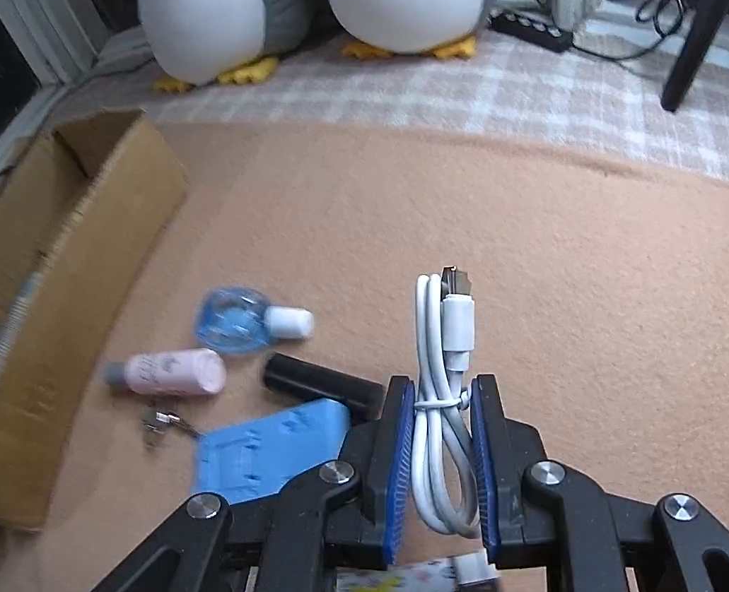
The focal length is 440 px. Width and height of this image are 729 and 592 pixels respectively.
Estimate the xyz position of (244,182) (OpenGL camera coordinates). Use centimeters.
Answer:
(-7.8, 7.0, -26.4)

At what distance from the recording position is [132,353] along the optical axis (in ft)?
0.737

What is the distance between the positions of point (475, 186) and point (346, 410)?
130 mm

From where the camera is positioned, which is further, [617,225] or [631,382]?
[617,225]

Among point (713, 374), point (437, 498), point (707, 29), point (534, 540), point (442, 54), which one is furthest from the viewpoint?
point (442, 54)

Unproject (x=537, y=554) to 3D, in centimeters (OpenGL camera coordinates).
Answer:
(2.7, -4.5, -6.1)

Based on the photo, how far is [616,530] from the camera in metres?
0.059

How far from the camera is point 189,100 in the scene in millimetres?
353

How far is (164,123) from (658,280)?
390 mm

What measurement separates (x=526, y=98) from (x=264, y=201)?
0.174 metres

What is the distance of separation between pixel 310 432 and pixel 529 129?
7.84 inches

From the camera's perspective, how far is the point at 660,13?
217 millimetres

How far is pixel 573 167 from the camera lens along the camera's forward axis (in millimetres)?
204

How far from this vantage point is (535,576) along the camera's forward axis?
4.96 inches

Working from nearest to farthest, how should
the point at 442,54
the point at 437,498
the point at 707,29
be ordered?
the point at 437,498 → the point at 707,29 → the point at 442,54

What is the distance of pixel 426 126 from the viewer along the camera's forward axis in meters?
0.247

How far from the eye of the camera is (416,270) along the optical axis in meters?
0.200

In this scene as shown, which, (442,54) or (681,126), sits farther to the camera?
(442,54)

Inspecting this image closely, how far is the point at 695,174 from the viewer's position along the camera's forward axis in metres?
0.181

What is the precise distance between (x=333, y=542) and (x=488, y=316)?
13.3cm

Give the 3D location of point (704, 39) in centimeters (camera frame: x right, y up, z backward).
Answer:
(19.5, 15.5, -16.6)

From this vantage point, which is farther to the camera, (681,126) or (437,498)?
(681,126)

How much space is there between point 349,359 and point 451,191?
100 mm
